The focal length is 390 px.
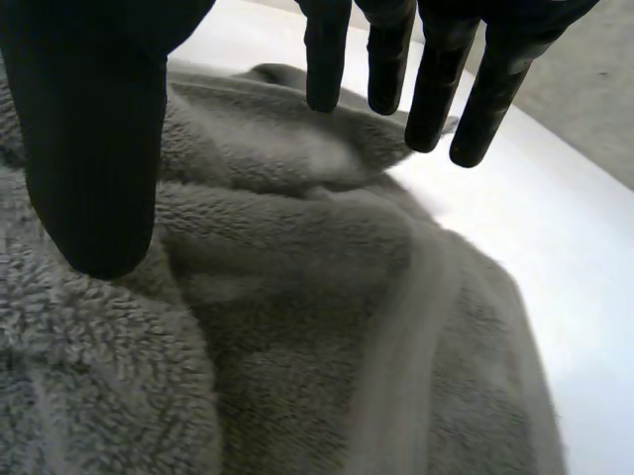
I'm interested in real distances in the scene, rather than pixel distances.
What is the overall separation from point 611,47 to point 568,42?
6.5cm

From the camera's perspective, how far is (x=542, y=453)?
0.154 m

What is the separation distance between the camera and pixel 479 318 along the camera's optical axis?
0.613 ft

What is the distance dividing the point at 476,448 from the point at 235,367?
0.325 feet

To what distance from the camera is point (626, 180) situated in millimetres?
543

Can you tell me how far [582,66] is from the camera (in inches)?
22.92

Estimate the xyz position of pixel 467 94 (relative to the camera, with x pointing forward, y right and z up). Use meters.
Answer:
(0.633, 0.250, 0.228)

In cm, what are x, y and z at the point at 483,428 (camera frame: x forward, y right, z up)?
(15.3, 6.7, -7.7)

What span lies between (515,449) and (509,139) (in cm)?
47.9

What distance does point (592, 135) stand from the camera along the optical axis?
0.576 metres

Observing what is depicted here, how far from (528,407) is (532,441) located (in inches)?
0.59

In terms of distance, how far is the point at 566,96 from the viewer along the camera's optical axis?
0.604m

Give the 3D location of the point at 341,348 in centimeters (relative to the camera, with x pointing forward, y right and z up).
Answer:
(16.8, 1.2, -4.9)

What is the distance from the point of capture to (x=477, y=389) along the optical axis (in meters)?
0.163

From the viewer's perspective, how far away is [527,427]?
0.159 m

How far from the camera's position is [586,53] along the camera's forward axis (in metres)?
0.576
